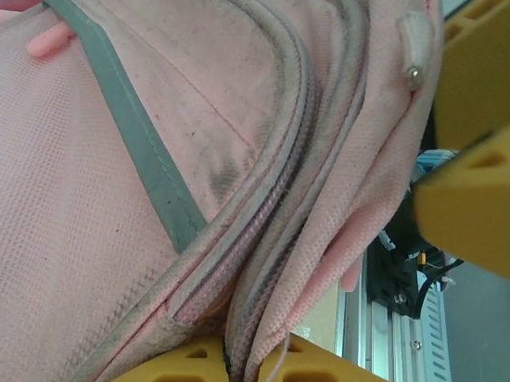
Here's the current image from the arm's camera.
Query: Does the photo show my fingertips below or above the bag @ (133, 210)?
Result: below
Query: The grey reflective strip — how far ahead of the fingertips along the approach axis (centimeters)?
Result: 8.8
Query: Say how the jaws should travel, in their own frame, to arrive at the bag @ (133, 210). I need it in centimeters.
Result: left 3.7 / up 2.0 / forward 4.3
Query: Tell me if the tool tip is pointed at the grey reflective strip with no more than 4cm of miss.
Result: nope
